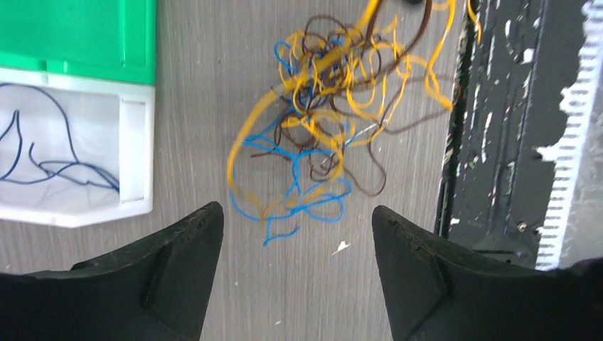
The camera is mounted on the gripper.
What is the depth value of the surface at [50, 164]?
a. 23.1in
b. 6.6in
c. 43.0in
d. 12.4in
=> d
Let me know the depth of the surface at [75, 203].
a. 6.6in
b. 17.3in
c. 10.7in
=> c
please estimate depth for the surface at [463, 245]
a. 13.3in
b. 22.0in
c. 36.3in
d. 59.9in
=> a
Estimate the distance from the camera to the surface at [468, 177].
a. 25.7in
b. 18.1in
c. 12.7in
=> c
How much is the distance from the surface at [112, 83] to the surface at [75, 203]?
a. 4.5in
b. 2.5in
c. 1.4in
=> a
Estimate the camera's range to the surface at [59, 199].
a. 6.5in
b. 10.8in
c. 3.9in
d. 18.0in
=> b
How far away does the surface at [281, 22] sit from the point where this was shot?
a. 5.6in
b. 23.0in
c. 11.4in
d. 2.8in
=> c
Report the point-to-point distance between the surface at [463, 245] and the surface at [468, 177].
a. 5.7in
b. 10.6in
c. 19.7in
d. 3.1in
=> d
